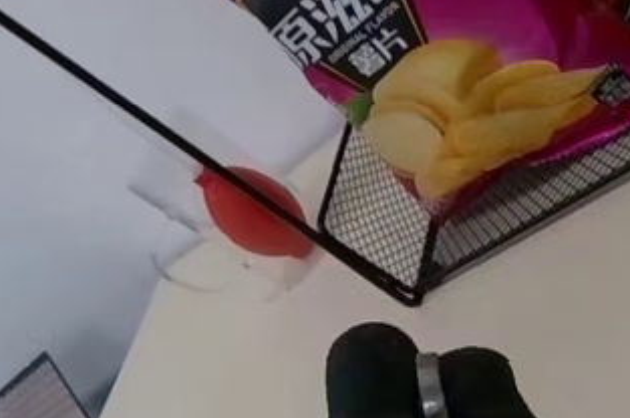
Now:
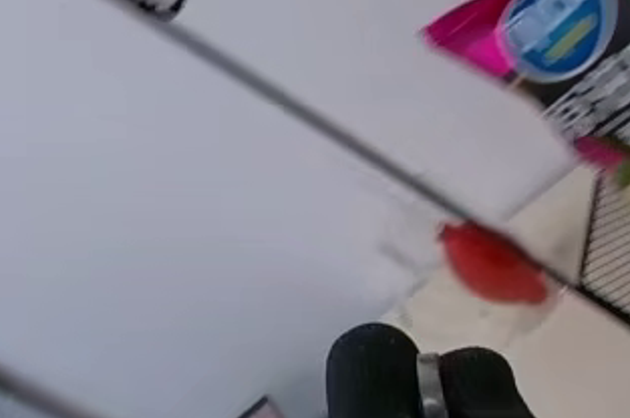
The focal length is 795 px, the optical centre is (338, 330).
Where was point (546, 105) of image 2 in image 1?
[273, 23]
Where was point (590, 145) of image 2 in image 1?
[323, 74]
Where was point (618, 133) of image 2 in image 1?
[350, 60]
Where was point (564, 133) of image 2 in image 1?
[296, 58]
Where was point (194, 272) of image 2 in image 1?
out of view
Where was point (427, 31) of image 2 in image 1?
out of view
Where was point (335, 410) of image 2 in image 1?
on the gripper
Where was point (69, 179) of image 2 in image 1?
out of view
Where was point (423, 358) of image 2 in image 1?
on the gripper
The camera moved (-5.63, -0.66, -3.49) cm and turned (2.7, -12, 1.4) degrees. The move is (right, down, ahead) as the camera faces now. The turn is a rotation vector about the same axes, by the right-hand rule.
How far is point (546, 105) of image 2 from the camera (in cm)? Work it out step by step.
In image 1: (273, 23)
Lens distortion: small
Corrected for the turn = (273, 23) rotated by (-2.7, 12, -1.4) degrees = (433, 64)
Parallax in x = 433 - 546 = -113 px
Pixels from centre = 433 - 338 = 95 px
Depth = (focal length × move right - pixels from centre × move ahead) / parallax = (795 × (-5.63) - 95 × (-3.49)) / (-113) = (-4475.85 - (-331.55)) / (-113) = -4144.3 / (-113) = 36.7 cm
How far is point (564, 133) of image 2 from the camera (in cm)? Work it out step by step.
In image 1: (296, 58)
Lens distortion: small
Corrected for the turn = (296, 58) rotated by (-2.7, 12, -1.4) degrees = (457, 96)
Parallax in x = 457 - 564 = -107 px
Pixels from centre = 457 - 338 = 119 px
Depth = (focal length × move right - pixels from centre × move ahead) / parallax = (795 × (-5.63) - 119 × (-3.49)) / (-107) = (-4475.85 - (-415.31)) / (-107) = -4060.54 / (-107) = 37.9 cm
